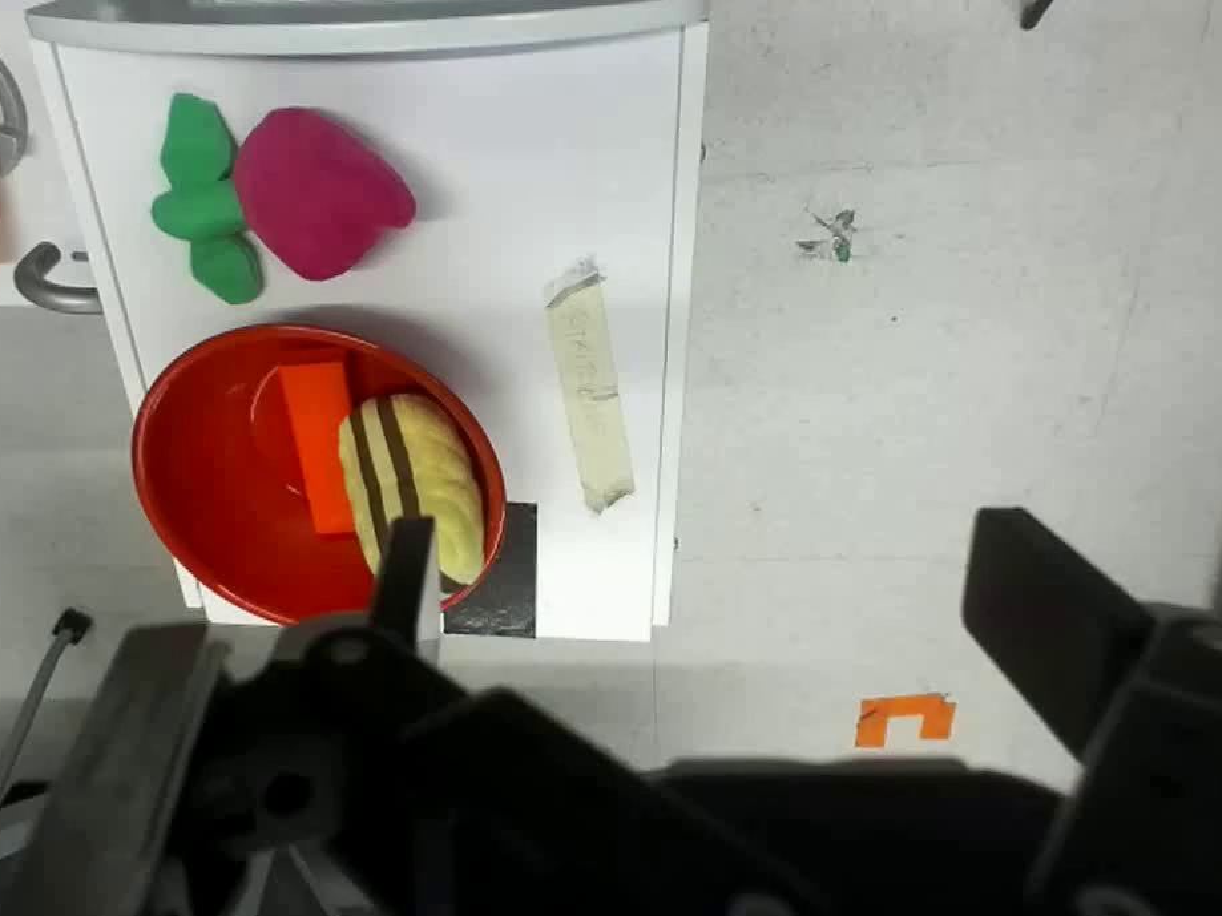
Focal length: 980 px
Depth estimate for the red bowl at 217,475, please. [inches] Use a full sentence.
The red bowl at 217,475 appears at a camera distance of 17.8 in.
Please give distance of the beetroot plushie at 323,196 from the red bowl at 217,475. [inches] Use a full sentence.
A straight line from the beetroot plushie at 323,196 to the red bowl at 217,475 would be 6.5 in long.
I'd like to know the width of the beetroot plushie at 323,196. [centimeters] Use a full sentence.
The width of the beetroot plushie at 323,196 is 6.0 cm.
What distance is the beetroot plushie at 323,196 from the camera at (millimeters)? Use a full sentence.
The distance from the camera to the beetroot plushie at 323,196 is 345 mm.
